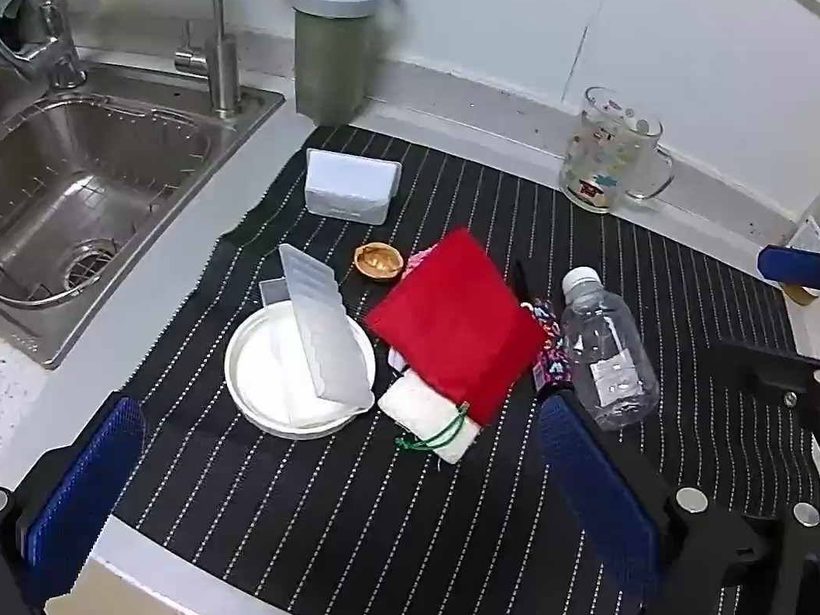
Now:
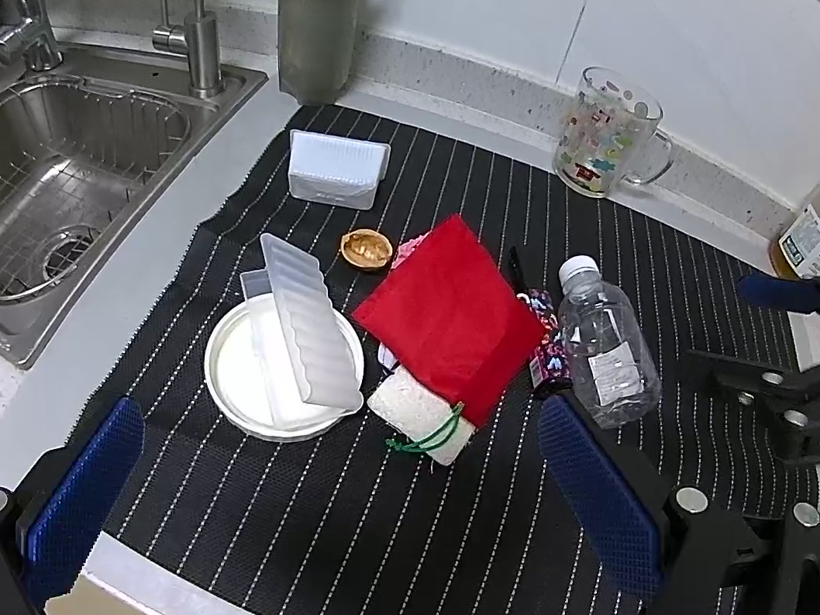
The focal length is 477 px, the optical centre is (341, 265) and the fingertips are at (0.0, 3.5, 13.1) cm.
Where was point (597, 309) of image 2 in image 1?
[598, 316]
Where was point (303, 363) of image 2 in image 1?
[319, 365]
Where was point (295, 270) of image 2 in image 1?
[312, 278]
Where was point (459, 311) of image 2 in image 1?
[465, 318]
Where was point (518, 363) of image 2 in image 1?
[522, 367]
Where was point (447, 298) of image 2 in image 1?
[454, 306]
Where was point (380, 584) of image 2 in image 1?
[387, 577]
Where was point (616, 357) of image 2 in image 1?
[616, 362]
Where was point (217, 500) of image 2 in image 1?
[233, 494]
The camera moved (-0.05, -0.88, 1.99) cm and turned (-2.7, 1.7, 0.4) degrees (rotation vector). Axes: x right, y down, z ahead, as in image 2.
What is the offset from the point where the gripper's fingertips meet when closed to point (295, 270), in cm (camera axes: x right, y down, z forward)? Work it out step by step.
In image 1: (312, 278)
Lens distortion: small
With the camera's turn undone = (312, 278) rotated by (2.7, -1.7, -0.4) degrees = (298, 256)
Disparity in y = 256 - 270 = -14 px
Pixels from centre = 256 - 265 = -9 px
Depth = (focal length · move down - pixels from centre · move ahead) / disparity = (477 · (-0.88) - (-9) · 1.99) / (-14) = (-419.76 - (-17.91)) / (-14) = -401.85 / (-14) = 28.7 cm
Right of the camera = (x - centre x) · depth / focal length = (295 - 341) · 28.7 / 477 = -2.8 cm
Down from the camera = (y - centre y) · depth / focal length = (270 - 265) · 28.7 / 477 = 0.3 cm
Offset = (right, down, depth) - fingertips = (-2.8, 0.3, 28.7) - (0.0, 3.5, 13.1) = (-2.8, -3.2, 15.6) cm
Between the fingers? no
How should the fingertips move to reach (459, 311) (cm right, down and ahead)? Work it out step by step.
In image 1: (465, 318)
Lens distortion: small
With the camera's turn undone = (465, 318) rotated by (2.7, -1.7, -0.4) degrees = (450, 294)
Disparity in y = 294 - 311 = -17 px
Pixels from centre = 294 - 265 = 29 px
Depth = (focal length · move down - pixels from centre · move ahead) / disparity = (477 · (-0.88) - 29 · 1.99) / (-17) = (-419.76 - 57.71) / (-17) = -477.47 / (-17) = 28.1 cm
Right of the camera ≈ 7.1 cm
Down from the camera ≈ 2.8 cm
Offset = (right, down, depth) - fingertips = (7.1, 2.8, 28.1) - (0.0, 3.5, 13.1) = (7.1, -0.7, 15.0) cm
Between the fingers? no
